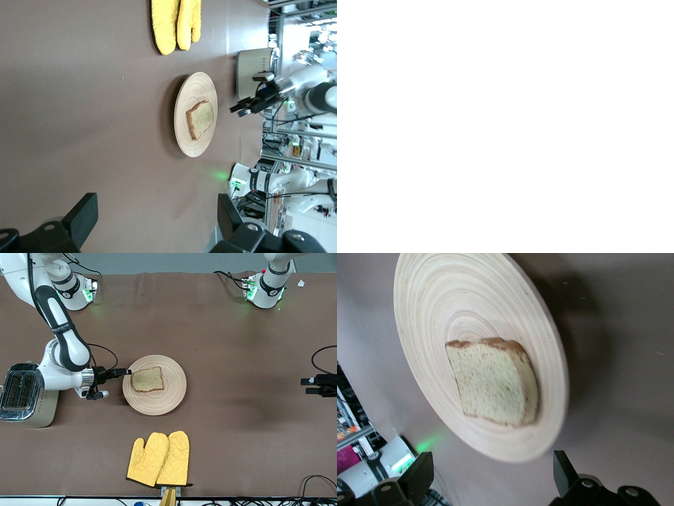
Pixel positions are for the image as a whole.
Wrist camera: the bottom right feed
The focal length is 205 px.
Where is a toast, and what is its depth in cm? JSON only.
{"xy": [495, 385], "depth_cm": 24.8}
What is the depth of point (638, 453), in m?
0.197
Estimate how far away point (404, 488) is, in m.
0.112
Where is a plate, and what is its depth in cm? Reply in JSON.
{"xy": [441, 305], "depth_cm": 27.5}
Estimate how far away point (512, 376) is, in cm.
22.0
